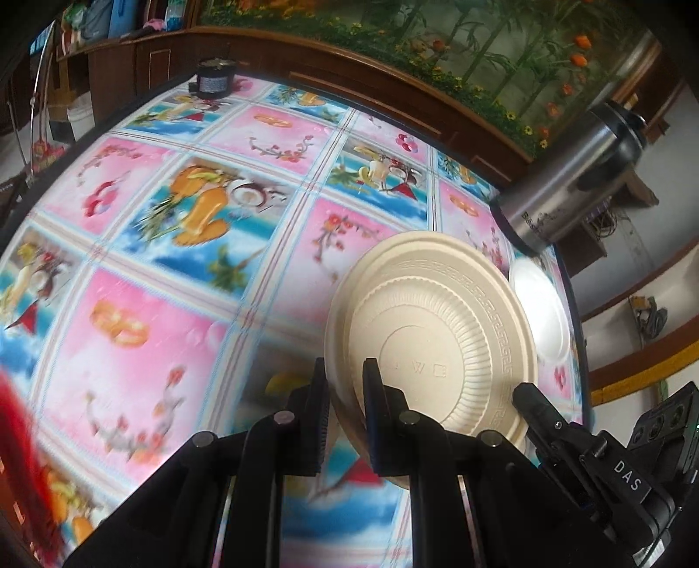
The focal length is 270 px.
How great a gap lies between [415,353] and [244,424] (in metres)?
0.115

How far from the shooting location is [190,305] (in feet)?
0.528

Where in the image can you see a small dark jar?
[215, 79]

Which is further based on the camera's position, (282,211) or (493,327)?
(282,211)

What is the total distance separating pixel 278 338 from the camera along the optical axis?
6.86 inches

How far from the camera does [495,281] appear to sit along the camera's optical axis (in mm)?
165

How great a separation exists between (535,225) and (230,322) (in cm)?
40.6

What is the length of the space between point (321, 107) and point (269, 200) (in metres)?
0.238

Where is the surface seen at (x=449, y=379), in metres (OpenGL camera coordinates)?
(0.068, -0.055, -0.164)

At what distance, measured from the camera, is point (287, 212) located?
22.5 cm

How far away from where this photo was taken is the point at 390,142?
0.352m

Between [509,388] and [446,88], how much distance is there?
3.663 feet

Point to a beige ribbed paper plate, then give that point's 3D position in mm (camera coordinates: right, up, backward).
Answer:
(437, 332), at (61, -24, -172)

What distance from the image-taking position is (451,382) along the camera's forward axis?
0.537 ft

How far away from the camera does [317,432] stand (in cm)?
7.3

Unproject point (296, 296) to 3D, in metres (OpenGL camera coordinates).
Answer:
(-0.036, 0.000, -0.193)

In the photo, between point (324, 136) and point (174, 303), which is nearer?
point (174, 303)

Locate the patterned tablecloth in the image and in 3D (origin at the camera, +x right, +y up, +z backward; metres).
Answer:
(174, 244), at (-0.131, 0.040, -0.173)

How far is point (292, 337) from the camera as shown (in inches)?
7.02

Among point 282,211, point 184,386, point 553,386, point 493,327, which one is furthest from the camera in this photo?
point 553,386
